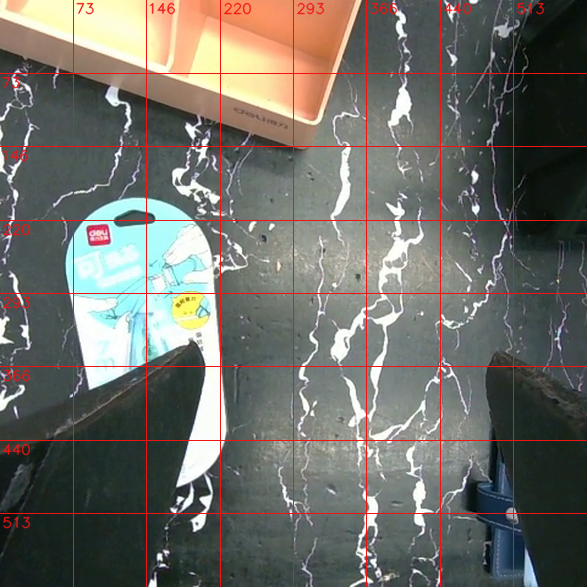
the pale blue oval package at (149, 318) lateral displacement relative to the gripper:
Left: 11.4 cm.
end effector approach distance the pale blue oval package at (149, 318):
8.6 cm.
